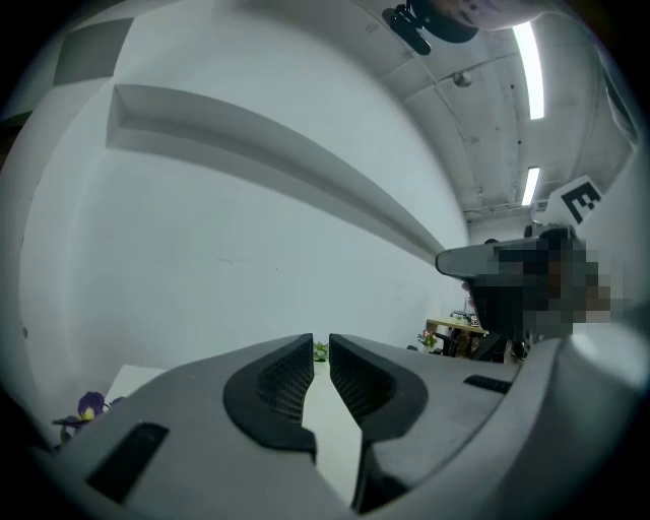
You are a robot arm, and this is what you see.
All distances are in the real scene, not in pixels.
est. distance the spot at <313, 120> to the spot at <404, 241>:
38.4 in
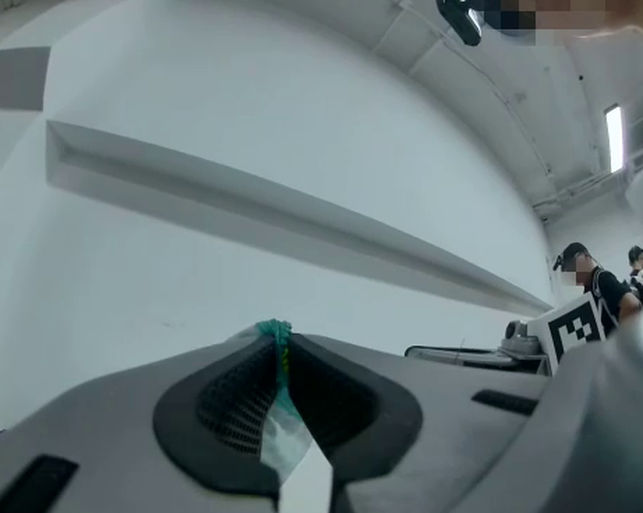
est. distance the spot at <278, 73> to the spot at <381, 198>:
26.3 in
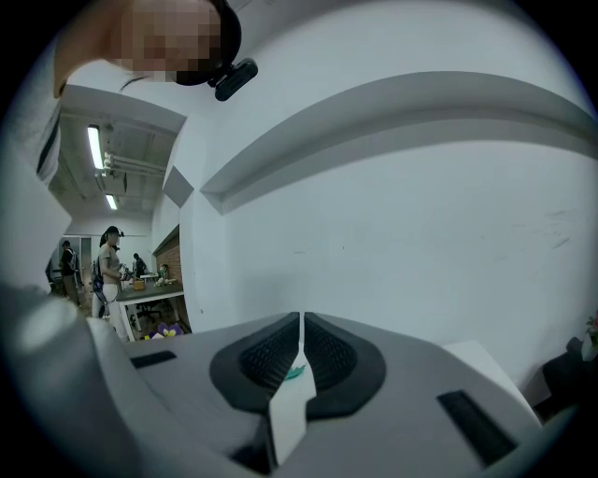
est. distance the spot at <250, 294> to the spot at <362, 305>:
21.7 in
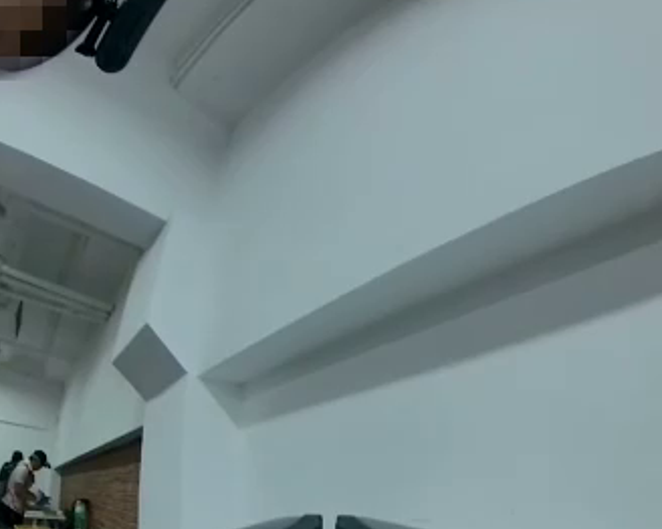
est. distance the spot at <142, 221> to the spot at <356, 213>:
38.3 in
